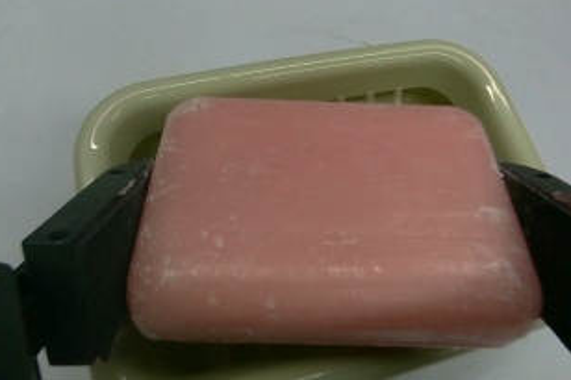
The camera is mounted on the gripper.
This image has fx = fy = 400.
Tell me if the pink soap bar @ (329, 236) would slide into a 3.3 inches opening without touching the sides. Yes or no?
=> Yes.
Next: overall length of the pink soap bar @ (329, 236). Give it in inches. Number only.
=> 2.7
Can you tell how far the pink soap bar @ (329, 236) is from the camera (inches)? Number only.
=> 2.8
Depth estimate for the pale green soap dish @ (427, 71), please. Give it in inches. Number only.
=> 4.9
